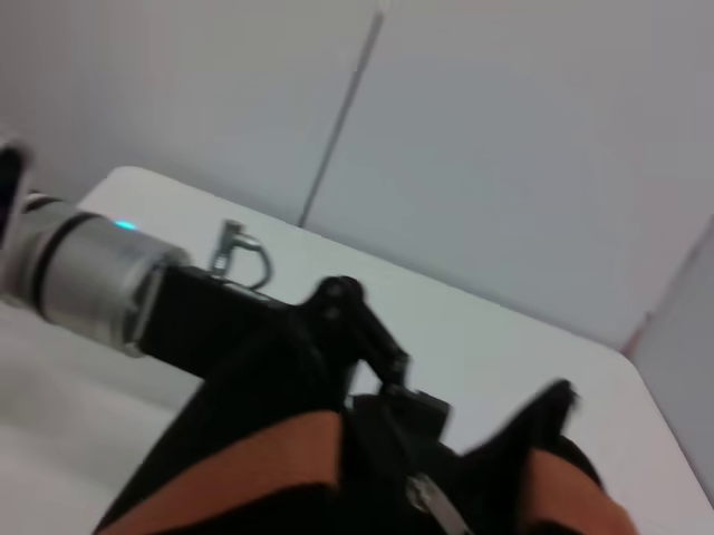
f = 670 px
depth of the spot at pixel x=669, y=268
I need it in cm. No need to be exact. Write numbers in words. -> Seventy centimetres
Looking at this photo, what's the depth of the spot at pixel x=597, y=190? I need it in cm. No need to be exact. Write numbers in words. -> Sixty-seven centimetres
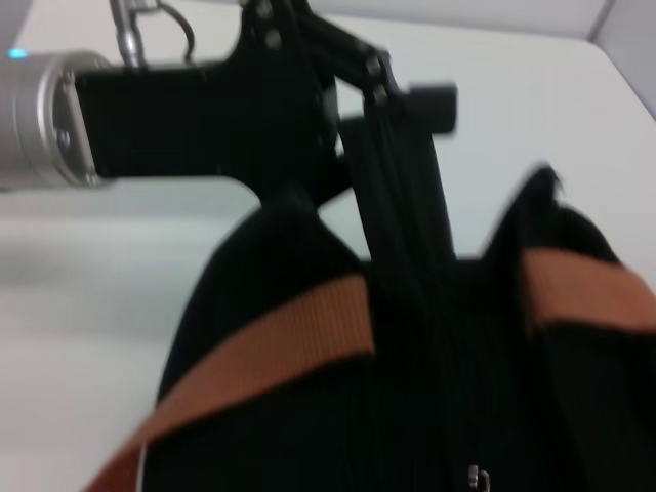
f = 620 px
depth of the spot at pixel x=93, y=379
I need it in cm. No need to be exact. Write numbers in words. -> Thirty-two centimetres
Looking at this photo, what's the depth of the spot at pixel x=175, y=306? I need it in cm. No need to be exact. Write numbers in words. -> Thirty-six centimetres
